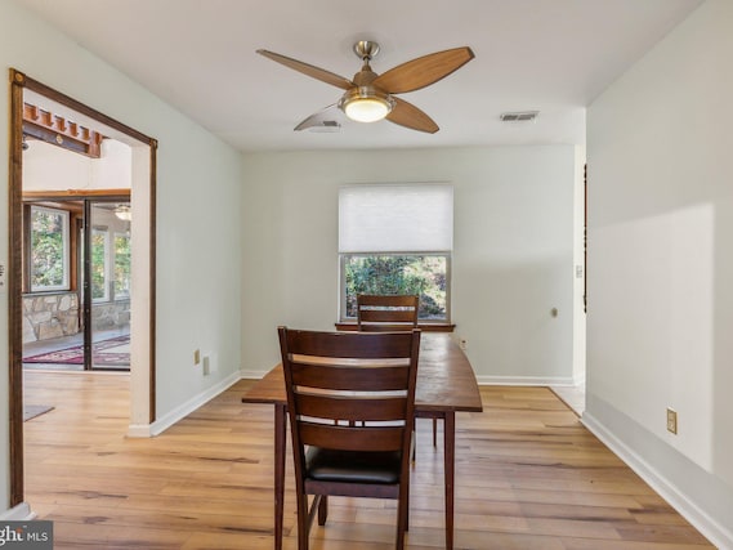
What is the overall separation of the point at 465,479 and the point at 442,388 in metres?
1.07

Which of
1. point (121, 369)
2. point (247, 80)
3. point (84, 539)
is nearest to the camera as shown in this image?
point (84, 539)

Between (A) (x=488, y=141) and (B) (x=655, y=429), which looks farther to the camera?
(A) (x=488, y=141)

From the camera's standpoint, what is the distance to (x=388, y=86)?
1.96 metres

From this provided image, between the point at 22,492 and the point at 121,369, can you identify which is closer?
the point at 22,492

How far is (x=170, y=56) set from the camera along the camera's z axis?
243cm

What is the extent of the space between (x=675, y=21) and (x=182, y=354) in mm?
3862

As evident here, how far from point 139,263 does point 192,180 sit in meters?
0.92

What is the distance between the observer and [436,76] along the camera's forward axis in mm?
1875

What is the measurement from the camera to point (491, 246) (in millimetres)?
4153

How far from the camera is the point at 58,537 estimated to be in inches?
73.7

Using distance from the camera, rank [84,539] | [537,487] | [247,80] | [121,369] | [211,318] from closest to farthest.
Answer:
[84,539]
[537,487]
[247,80]
[211,318]
[121,369]

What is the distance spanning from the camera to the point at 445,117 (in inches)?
132

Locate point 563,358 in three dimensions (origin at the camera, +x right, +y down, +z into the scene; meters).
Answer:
(2.00, 0.85, 4.08)

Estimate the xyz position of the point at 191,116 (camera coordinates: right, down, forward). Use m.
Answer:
(-1.45, -1.31, 3.41)

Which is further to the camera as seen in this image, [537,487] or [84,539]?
[537,487]

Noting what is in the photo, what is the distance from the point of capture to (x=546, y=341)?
161 inches

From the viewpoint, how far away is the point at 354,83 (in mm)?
1945

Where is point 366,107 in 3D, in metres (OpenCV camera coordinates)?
(0.00, -0.83, 2.01)

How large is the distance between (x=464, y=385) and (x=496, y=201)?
9.66ft

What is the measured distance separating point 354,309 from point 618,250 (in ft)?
8.37

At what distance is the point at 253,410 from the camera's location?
3.44 m

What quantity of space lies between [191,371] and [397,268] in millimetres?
2175
